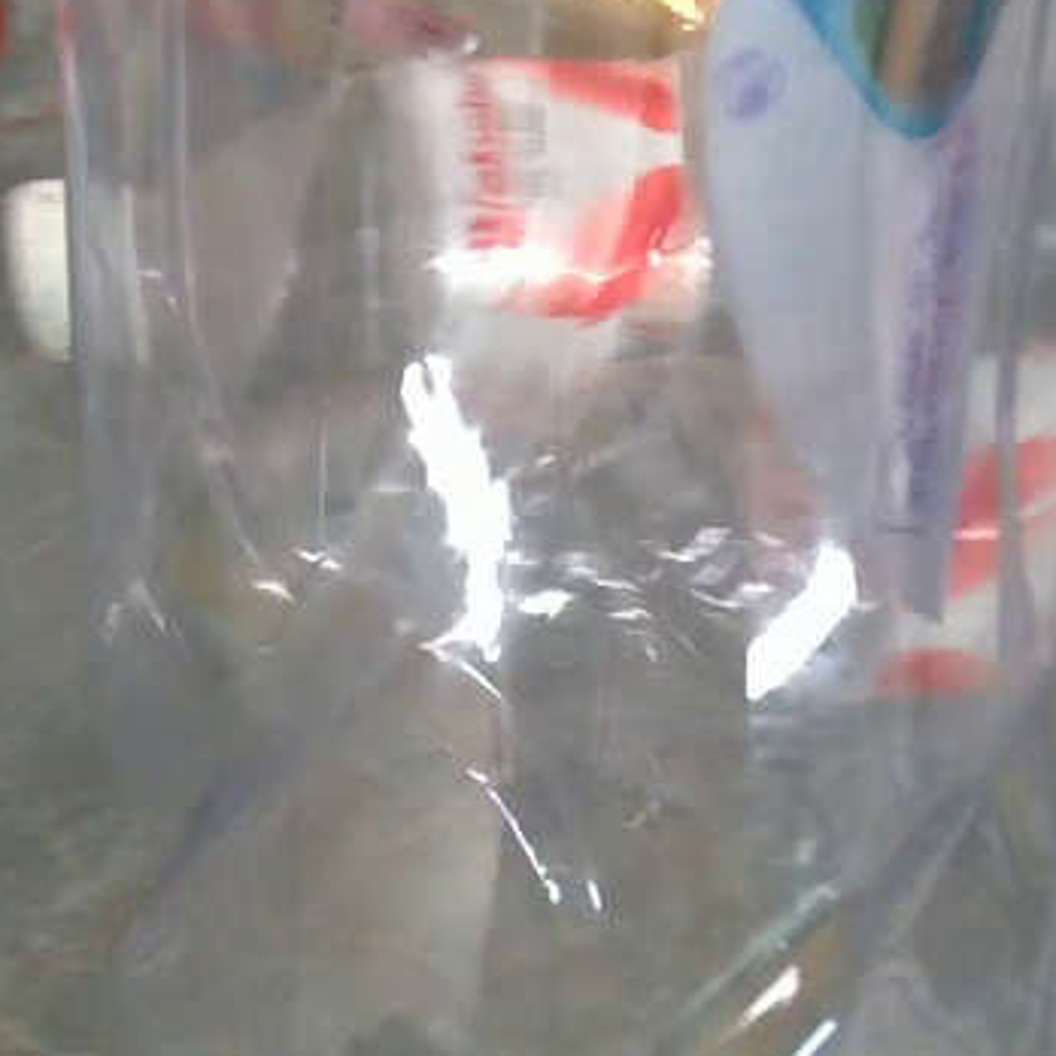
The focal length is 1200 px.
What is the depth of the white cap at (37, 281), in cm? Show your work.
Actual size ~ 2.9 cm
Endpoints: (33, 183), (41, 353)
Apparent size = sqrt((41 - 33)**2 + (353 - 183)**2) = 170 px
Depth = focal length * actual size / apparent size = 1200 * 2.9 / 170 = 20.5 cm
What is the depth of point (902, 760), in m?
0.238
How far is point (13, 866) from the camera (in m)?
0.212
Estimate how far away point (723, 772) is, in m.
0.230
